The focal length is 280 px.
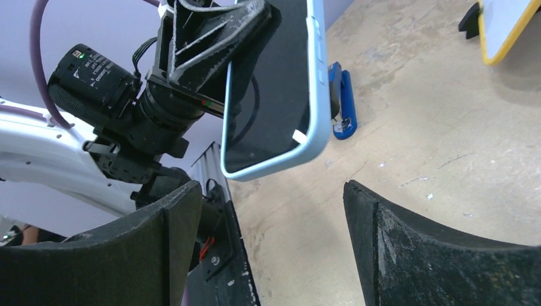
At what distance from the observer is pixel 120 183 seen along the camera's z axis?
15.30 inches

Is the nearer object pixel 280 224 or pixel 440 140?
pixel 440 140

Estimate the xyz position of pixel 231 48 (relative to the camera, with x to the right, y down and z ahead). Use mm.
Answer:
(-28, -69, 175)

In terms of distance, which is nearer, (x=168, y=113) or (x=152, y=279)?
(x=152, y=279)

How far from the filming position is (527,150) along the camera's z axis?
0.229 metres

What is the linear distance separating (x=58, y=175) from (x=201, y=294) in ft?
0.881

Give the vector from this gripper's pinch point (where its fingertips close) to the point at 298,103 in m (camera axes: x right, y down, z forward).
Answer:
(0.012, -0.039, -0.026)

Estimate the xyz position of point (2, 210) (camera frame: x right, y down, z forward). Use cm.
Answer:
(-78.0, 15.0, 78.4)

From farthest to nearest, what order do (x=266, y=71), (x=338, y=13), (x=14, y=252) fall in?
(x=338, y=13), (x=266, y=71), (x=14, y=252)

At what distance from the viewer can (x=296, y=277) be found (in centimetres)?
32.4

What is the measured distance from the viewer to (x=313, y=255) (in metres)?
0.324

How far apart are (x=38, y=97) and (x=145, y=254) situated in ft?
2.310

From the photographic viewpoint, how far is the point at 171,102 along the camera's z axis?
9.40 inches

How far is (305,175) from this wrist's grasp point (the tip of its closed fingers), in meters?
0.266

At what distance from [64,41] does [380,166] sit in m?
0.632

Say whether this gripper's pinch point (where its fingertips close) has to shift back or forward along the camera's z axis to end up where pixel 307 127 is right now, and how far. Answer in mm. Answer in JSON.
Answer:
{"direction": "back", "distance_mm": 35}

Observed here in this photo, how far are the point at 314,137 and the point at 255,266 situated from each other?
0.317m

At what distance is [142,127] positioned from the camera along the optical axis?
0.272 meters

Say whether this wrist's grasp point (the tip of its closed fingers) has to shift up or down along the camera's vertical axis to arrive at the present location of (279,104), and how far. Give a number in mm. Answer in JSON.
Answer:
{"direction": "up", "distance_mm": 41}

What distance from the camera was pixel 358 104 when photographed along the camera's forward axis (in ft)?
1.363

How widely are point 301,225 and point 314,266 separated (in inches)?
2.45

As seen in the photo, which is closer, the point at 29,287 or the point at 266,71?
the point at 29,287

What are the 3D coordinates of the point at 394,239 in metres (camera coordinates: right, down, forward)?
(0.037, 0.025, 0.086)

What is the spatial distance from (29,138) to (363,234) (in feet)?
1.263

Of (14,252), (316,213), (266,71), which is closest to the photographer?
(14,252)

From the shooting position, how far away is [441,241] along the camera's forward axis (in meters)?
0.068

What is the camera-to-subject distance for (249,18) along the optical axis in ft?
0.536
